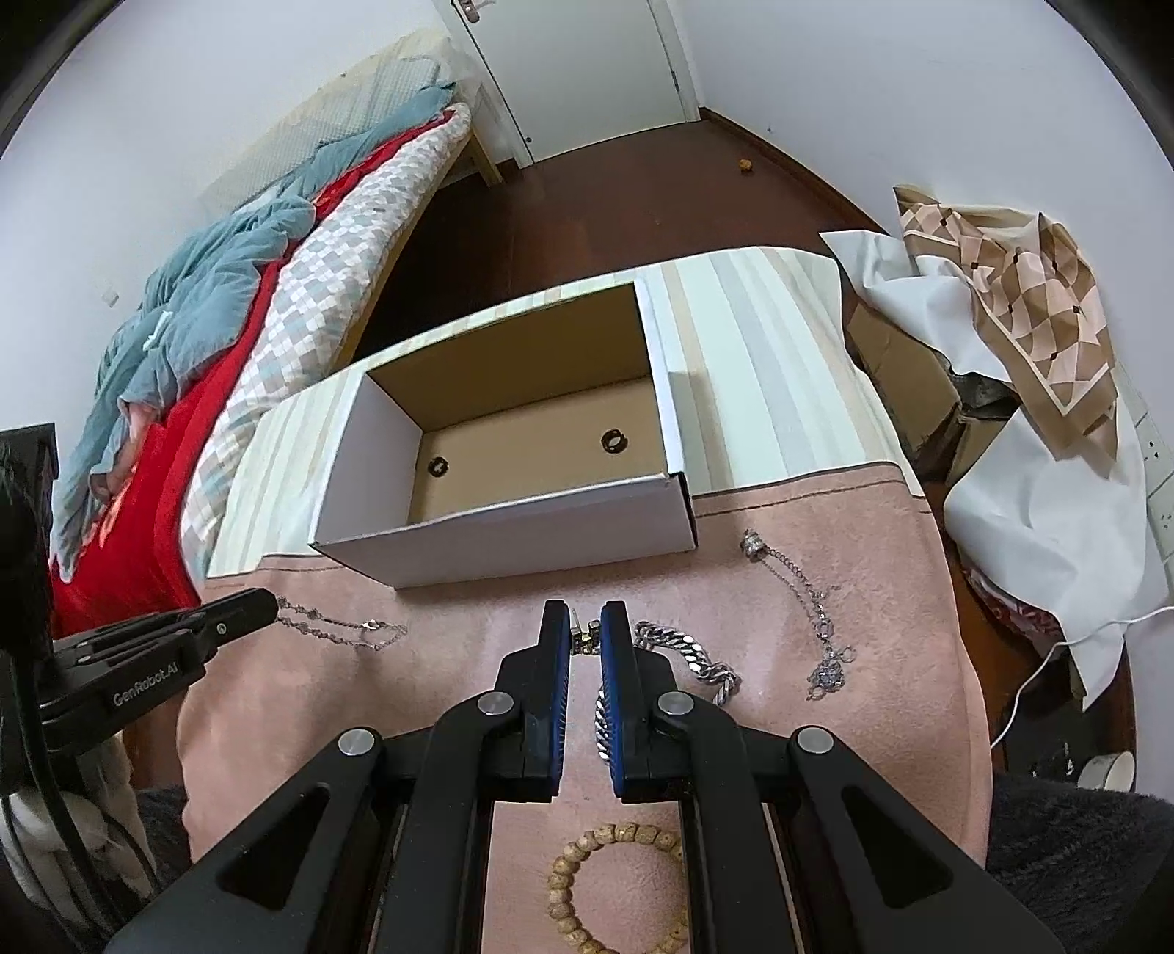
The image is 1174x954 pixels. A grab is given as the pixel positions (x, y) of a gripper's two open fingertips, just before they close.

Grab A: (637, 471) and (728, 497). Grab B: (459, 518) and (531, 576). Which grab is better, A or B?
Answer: A

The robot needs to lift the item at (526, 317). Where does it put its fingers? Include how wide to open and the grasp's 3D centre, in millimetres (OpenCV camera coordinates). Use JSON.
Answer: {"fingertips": [[488, 498], [497, 599]], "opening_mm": 51, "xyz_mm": [-41, 21, 199]}

